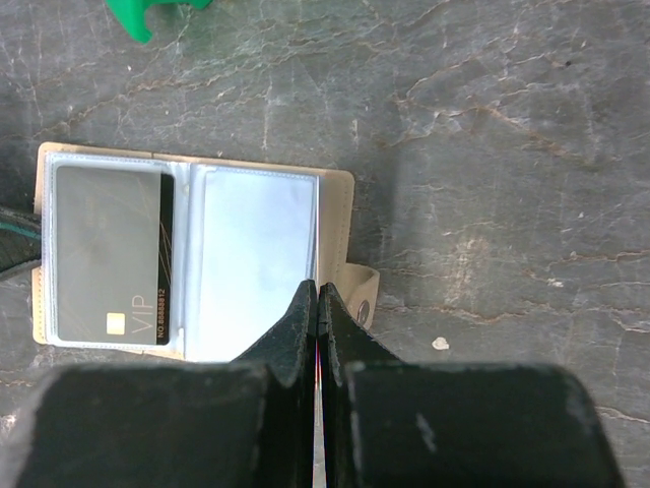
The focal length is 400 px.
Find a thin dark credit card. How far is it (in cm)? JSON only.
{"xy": [114, 226], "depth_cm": 18.9}
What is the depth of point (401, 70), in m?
0.170
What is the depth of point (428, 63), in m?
0.168
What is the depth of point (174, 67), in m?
0.190
